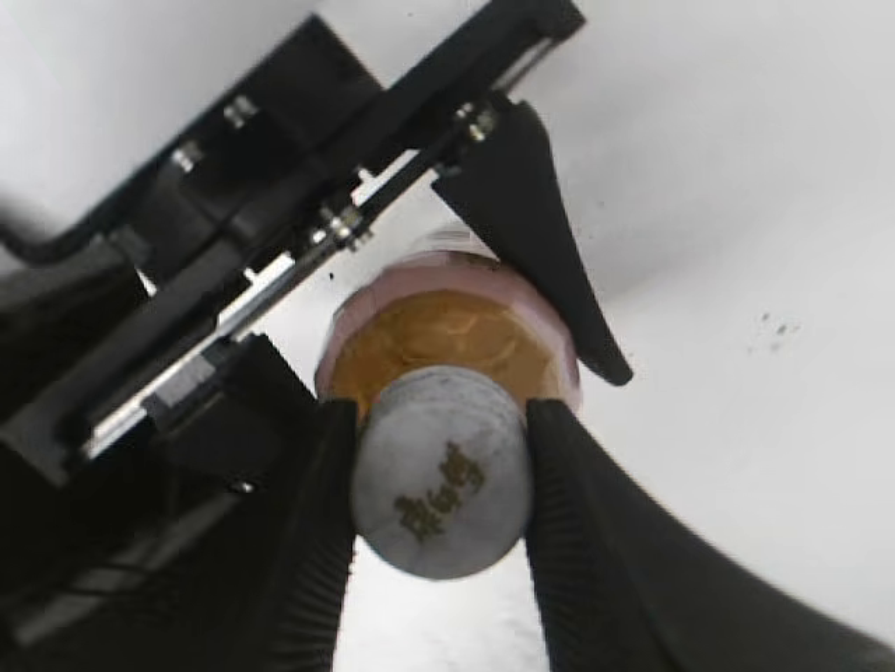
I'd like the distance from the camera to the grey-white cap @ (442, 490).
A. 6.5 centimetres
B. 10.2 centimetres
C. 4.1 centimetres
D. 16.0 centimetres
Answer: B
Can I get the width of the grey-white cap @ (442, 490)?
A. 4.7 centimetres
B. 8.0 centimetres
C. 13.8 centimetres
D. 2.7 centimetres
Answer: D
